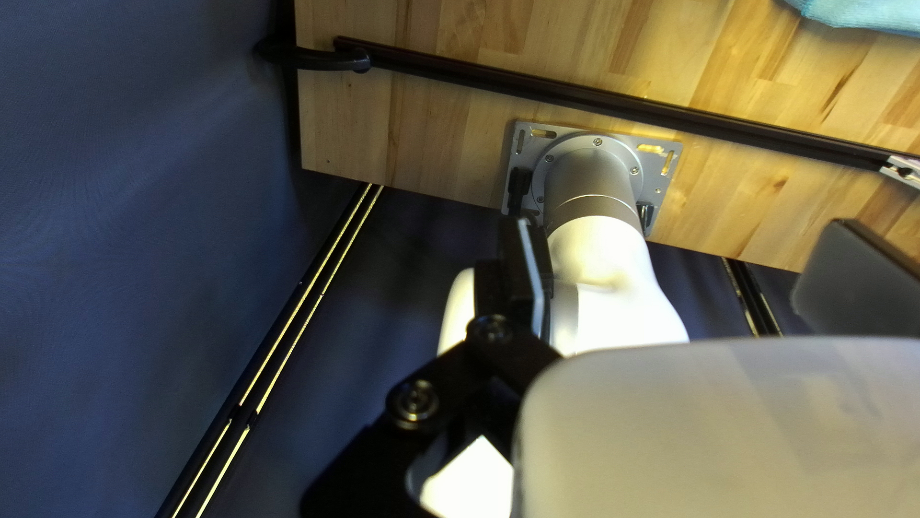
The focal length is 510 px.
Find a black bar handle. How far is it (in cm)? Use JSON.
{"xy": [282, 52], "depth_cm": 51.8}
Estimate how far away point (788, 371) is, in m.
0.074
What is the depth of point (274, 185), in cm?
62.4
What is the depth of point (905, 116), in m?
0.500
